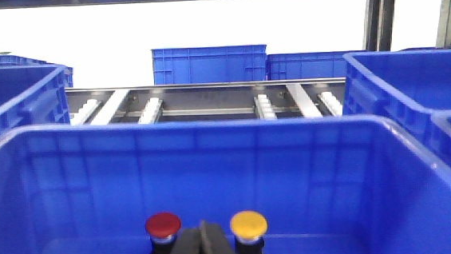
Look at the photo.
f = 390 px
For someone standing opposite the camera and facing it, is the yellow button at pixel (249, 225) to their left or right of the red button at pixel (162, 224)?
left
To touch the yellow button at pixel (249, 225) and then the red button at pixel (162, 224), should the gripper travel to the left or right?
left
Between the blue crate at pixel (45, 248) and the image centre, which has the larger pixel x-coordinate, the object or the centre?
the centre
